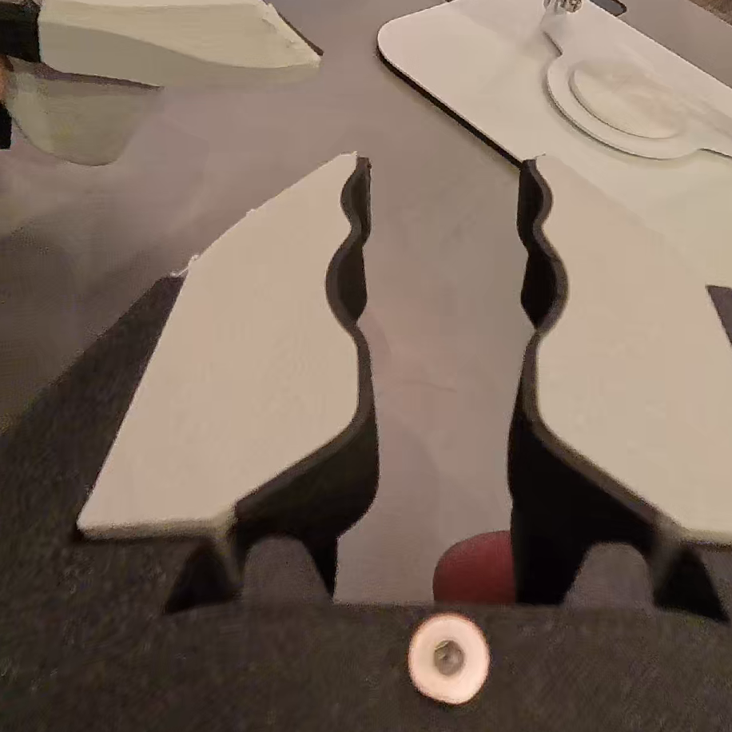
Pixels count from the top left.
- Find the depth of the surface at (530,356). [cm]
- 8.0 centimetres.
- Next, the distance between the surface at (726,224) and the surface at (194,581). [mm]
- 270 millimetres.
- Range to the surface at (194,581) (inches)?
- 2.7 inches.
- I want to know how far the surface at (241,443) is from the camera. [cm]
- 7.5 centimetres.
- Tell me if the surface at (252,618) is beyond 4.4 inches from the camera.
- No.
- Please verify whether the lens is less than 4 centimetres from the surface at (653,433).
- No.
